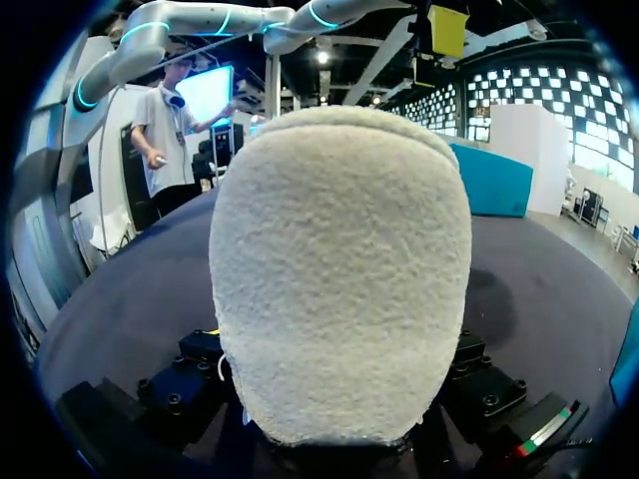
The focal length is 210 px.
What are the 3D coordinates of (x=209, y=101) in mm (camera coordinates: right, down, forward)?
(-1169, -1355, 1370)

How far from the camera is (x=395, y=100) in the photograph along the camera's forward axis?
19.103 ft

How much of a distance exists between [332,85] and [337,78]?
1.030ft

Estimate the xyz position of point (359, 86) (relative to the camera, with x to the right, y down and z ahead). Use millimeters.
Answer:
(882, -5328, 5536)

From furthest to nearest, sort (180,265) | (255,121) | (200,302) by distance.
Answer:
(255,121) → (180,265) → (200,302)

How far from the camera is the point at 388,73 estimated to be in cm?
504.6

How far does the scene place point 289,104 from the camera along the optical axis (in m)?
5.712

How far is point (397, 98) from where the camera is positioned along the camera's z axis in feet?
18.988

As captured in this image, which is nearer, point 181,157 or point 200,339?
point 200,339

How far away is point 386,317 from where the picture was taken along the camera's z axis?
0.046m

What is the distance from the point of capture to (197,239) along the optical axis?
0.271 m

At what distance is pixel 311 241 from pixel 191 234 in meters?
0.343

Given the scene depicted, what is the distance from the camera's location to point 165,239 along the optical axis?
27.6 cm

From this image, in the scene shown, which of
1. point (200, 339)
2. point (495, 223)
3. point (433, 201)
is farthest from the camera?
point (495, 223)

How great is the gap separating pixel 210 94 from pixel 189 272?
2110mm

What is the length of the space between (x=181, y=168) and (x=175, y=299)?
1.179 m

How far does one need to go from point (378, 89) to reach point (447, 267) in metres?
7.948

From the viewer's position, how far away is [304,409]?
4.5 centimetres

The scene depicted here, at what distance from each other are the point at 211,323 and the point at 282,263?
0.445 ft

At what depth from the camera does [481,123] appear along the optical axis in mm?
4151

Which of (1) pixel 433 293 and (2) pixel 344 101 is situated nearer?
(1) pixel 433 293

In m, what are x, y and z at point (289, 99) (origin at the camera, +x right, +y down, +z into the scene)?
(-1.483, -4.867, 5.671)

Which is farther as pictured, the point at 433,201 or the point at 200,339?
the point at 200,339
